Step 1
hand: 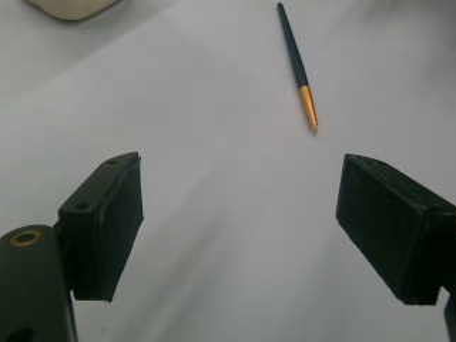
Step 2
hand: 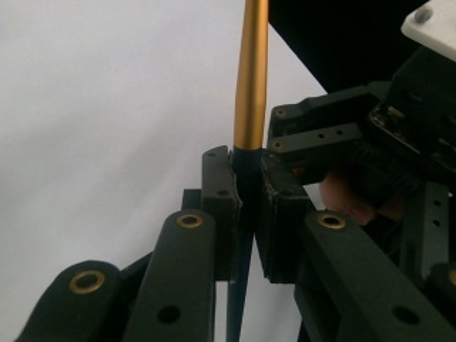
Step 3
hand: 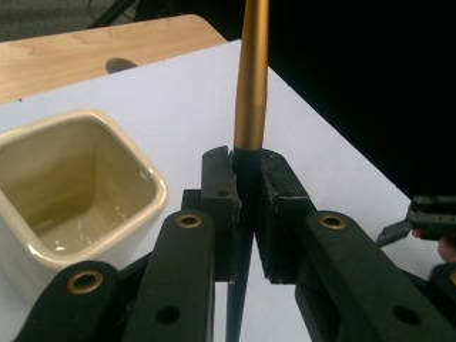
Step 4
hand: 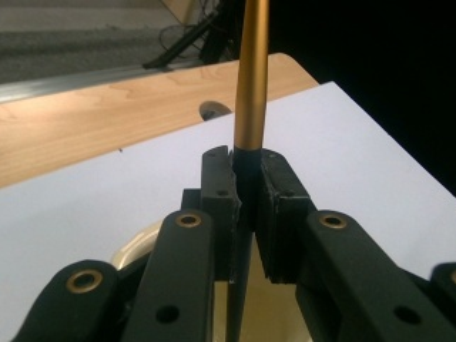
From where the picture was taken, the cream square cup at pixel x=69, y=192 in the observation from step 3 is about 236mm away.
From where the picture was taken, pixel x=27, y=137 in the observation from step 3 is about 161mm away.
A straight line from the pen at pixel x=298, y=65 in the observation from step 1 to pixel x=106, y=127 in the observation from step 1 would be 151mm long.
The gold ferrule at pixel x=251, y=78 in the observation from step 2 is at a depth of 85mm.
